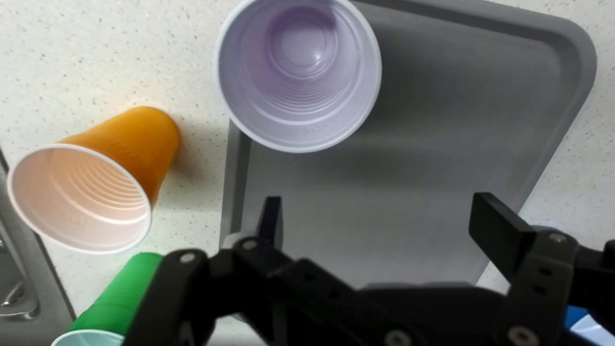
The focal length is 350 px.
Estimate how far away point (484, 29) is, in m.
0.293
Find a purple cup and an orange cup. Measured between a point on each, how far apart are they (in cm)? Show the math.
Purple cup: at (298, 61), depth ≈ 30.3 cm
Orange cup: at (84, 181), depth ≈ 28.9 cm
Offset in the image plane ≈ 20.4 cm
Depth offset = 30.3 − 28.9 = 1.4 cm
Distance = √(offset in the image plane² + depth offset²) = √(20.4² + 1.4²) = 20.4 cm
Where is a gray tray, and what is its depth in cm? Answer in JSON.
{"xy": [490, 63], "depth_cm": 30.7}
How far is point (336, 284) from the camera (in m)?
0.087
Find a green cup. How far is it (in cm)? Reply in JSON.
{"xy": [107, 316], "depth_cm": 32.3}
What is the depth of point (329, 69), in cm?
29.8
